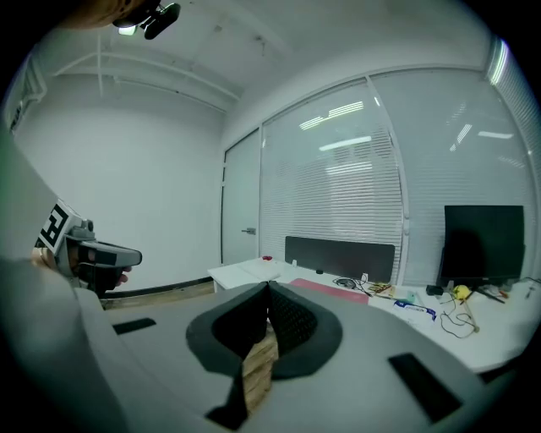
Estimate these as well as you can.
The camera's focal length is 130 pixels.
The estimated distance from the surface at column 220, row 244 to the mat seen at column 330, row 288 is 172 cm.
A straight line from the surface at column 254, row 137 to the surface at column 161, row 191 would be 147 cm long.
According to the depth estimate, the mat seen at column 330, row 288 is 63 cm from the camera.
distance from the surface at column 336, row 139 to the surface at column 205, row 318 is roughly 115 cm
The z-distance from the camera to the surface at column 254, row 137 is 147 cm.
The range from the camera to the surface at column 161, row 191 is 142 cm.
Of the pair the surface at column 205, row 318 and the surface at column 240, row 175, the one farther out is the surface at column 240, row 175.
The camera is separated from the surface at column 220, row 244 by 192 cm.
